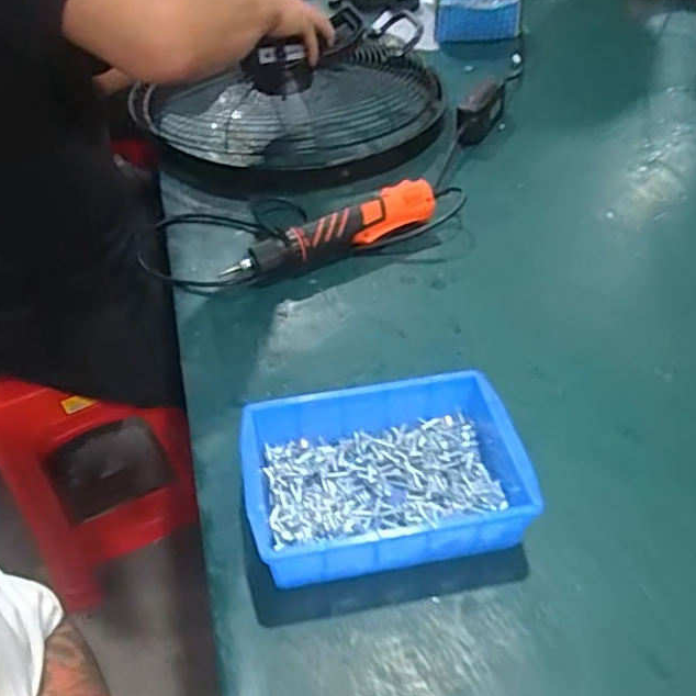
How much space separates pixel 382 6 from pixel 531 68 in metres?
0.326

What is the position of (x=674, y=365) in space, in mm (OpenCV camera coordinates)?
(305, 16, 628)

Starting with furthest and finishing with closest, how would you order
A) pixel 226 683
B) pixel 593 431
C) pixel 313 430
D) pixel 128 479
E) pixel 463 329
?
pixel 128 479
pixel 463 329
pixel 593 431
pixel 313 430
pixel 226 683

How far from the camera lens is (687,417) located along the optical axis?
1.927 feet

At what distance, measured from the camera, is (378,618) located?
0.448m

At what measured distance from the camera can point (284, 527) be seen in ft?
1.554

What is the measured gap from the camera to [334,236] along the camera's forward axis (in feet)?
2.357

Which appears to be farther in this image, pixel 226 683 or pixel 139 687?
pixel 139 687

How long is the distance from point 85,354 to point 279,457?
0.497 m

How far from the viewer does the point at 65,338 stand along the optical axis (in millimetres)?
891

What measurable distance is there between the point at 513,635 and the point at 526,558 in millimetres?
58

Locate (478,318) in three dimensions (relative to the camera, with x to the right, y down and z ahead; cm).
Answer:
(12.9, -2.9, 66.5)

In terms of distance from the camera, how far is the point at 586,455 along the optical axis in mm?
565

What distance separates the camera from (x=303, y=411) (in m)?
0.515

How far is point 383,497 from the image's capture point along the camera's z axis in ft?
1.655

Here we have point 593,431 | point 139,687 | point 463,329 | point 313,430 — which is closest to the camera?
point 313,430

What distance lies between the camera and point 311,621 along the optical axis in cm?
44.7

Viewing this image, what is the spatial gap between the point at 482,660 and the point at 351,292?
1.269 feet

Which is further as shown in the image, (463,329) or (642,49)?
(642,49)

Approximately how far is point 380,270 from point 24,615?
0.489 m

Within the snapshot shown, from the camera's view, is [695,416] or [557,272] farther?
[557,272]

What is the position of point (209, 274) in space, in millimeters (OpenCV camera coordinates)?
(-147, -77, 694)

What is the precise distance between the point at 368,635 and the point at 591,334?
1.215 ft
